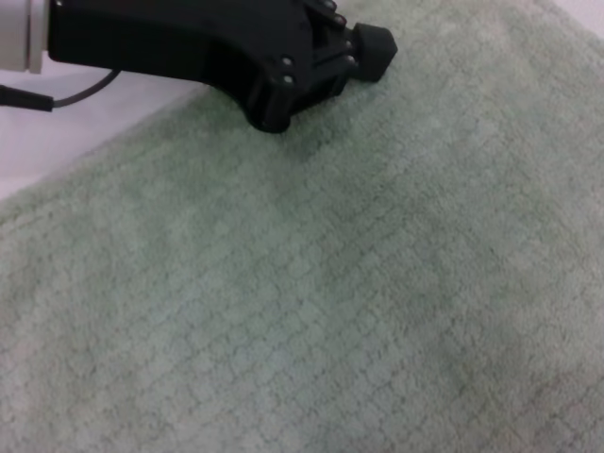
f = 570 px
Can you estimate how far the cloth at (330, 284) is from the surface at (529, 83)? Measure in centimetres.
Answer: 13.4 centimetres.
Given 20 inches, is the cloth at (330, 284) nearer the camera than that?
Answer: Yes.
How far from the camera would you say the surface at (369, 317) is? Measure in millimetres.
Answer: 225 millimetres.
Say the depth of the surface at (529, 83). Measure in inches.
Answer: 10.5 inches.
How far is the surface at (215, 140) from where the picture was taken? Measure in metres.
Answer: 0.263 metres.
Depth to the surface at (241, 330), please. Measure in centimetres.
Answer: 22.6 centimetres.
